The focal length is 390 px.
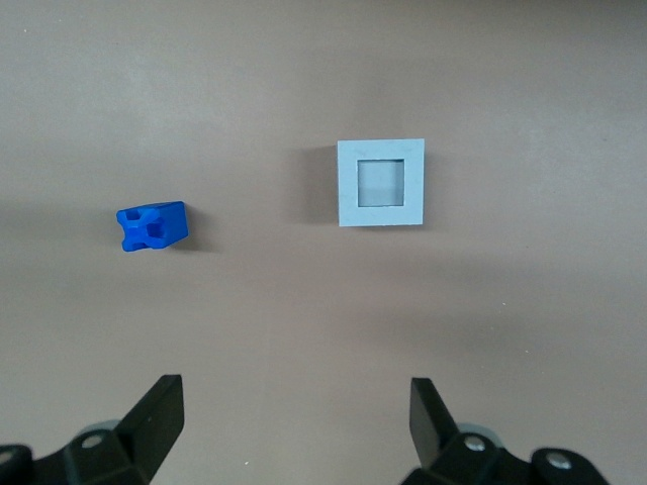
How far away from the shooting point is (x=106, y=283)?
1.652 ft

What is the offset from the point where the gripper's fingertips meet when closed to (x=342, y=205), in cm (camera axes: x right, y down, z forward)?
(2.5, -9.3, 26.3)

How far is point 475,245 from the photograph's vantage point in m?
0.50

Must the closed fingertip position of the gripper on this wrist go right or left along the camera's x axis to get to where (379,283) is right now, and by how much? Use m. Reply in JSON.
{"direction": "right", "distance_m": 0.077}

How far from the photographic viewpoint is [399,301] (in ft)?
1.69

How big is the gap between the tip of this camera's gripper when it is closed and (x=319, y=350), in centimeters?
38.1

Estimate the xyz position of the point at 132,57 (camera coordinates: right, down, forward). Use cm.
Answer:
(-23.0, -21.9, 45.4)

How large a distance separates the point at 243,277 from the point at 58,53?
0.34 metres

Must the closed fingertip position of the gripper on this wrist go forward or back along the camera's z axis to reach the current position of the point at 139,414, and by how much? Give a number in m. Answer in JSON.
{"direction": "back", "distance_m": 0.043}

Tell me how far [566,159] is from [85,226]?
0.61 m

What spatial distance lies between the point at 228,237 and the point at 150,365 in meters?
0.21

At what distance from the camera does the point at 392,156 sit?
0.41m

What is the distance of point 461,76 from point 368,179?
0.595 feet

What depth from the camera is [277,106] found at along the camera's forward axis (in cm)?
46.7

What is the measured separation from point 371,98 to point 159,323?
15.64 inches

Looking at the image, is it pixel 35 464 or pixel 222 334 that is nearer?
pixel 35 464

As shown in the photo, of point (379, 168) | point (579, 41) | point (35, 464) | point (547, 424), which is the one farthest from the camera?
point (547, 424)

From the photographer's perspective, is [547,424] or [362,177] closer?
[362,177]

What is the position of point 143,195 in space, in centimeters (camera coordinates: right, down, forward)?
(-23.1, -5.9, 48.4)

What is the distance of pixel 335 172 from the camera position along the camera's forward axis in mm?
483

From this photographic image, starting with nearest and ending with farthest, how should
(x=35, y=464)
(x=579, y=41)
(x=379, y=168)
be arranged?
(x=35, y=464), (x=379, y=168), (x=579, y=41)

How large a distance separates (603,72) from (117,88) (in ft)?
1.91

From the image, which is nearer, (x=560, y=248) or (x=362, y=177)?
(x=362, y=177)

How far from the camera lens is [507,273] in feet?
1.67

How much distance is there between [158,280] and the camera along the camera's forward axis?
504 mm

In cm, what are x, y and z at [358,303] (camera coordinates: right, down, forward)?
(4.0, 8.0, 51.4)

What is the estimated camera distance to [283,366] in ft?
1.73
